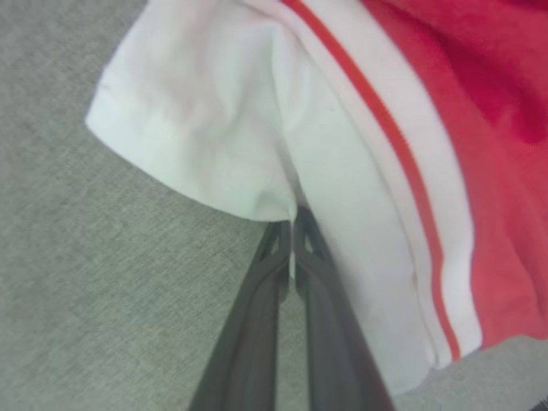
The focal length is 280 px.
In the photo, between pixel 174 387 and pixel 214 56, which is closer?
pixel 214 56

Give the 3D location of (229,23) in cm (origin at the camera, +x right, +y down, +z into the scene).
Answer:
(-1.3, -5.5, 8.4)

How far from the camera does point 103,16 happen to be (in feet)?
0.277

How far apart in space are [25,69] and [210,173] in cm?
6.5

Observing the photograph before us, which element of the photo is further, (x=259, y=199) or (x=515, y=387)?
(x=515, y=387)

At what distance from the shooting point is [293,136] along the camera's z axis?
9.0cm

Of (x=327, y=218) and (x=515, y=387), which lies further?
(x=515, y=387)

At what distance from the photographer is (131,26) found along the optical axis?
0.278 ft

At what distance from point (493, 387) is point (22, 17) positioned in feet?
0.800

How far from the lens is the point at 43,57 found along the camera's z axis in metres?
0.088

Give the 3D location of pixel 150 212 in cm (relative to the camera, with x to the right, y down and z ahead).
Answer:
(-4.1, 0.2, 9.7)

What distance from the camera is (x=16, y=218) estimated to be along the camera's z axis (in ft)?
0.326

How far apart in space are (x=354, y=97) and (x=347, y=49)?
0.047 ft

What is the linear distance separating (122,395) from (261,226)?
90 mm

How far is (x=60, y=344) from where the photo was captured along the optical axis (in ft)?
0.360

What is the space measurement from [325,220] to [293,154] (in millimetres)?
24

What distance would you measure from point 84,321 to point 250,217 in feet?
0.238

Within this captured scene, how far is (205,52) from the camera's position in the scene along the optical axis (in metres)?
0.086

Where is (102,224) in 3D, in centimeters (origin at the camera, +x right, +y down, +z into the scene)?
(-5.7, 0.6, 9.9)

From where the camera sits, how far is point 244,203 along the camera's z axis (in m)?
0.095

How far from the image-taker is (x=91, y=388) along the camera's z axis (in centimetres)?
11.4
